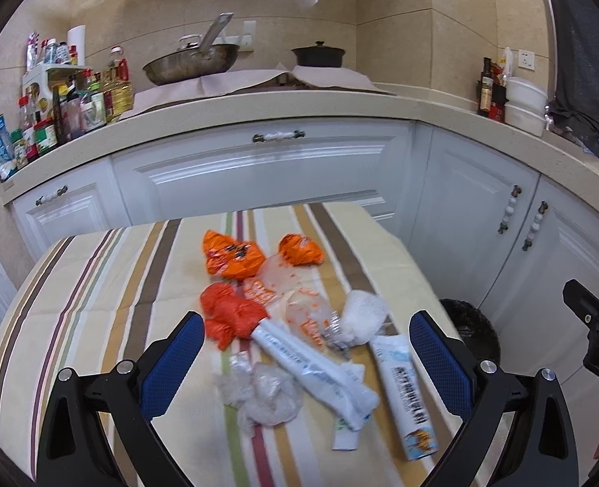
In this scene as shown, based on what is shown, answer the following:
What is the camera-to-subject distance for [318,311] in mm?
243

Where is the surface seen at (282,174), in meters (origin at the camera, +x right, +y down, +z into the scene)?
(-0.041, -0.169, 0.592)

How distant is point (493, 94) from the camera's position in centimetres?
57.7

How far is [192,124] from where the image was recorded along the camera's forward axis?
0.438 meters

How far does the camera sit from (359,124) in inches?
22.55

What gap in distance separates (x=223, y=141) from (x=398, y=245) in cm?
41.4

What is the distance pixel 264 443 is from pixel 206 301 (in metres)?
0.162

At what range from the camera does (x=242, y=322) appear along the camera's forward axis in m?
0.225

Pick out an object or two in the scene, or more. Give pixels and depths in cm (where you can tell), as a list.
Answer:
- red-orange crumpled bag (230,313): 23.1 cm
- clear plastic wad (266,396)
- long white tube pack (315,371): 19.0 cm
- white-and-blue sachet (404,388): 17.0 cm
- striped table (104,298): 28.4 cm

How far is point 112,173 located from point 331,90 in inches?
21.86

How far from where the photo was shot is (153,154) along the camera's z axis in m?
0.455

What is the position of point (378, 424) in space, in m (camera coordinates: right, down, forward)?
(0.068, 0.158, 0.168)

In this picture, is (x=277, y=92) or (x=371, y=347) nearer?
(x=371, y=347)

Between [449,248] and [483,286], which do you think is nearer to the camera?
[483,286]

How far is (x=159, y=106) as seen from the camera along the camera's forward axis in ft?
1.426

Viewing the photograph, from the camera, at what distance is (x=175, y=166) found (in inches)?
19.48

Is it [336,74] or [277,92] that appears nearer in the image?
[277,92]

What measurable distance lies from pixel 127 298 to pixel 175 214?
0.310m
